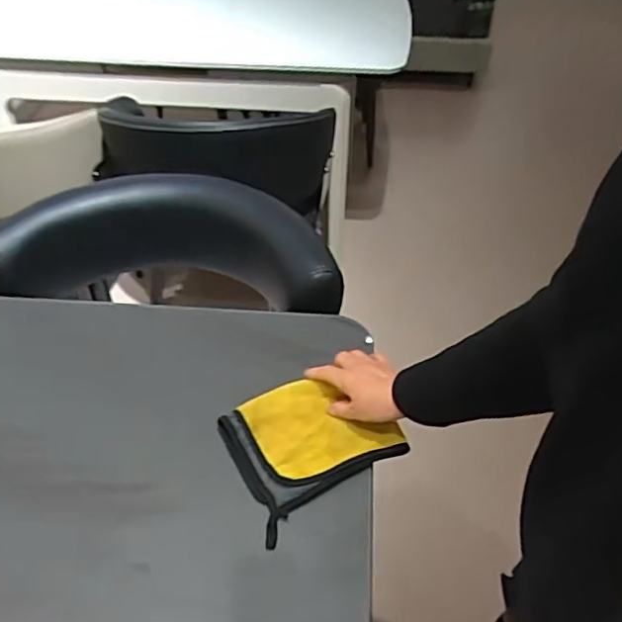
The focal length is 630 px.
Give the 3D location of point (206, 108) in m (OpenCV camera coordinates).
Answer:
(-0.261, -0.505, 1.561)

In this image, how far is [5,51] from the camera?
1.997m

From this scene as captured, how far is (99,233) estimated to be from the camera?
3.199 feet

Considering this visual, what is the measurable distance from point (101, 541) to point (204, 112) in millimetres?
1183

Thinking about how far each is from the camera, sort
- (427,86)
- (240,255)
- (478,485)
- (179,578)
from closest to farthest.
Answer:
(179,578) → (240,255) → (478,485) → (427,86)

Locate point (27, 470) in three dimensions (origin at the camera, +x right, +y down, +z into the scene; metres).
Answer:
(-0.312, 0.175, 0.692)

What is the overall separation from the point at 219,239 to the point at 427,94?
5.535ft

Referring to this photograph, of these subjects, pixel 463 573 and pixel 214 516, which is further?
pixel 463 573

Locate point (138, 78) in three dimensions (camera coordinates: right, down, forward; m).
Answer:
(-0.419, -0.567, 1.528)

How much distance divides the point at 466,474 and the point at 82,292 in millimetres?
752

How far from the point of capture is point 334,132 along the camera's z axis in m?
1.504

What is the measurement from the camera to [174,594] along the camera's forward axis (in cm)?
60.2

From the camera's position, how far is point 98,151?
1395 mm

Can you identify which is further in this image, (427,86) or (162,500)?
(427,86)

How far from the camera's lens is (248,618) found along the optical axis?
591 millimetres

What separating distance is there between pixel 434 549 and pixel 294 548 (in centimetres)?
63.1

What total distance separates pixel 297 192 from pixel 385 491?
0.712m

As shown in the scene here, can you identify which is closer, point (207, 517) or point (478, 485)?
point (207, 517)

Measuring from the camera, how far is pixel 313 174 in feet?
4.826

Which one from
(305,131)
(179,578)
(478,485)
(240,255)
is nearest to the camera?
(179,578)

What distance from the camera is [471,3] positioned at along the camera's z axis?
2.344 m

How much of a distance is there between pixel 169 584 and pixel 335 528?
6.72 inches

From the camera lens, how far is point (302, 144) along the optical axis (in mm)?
1362
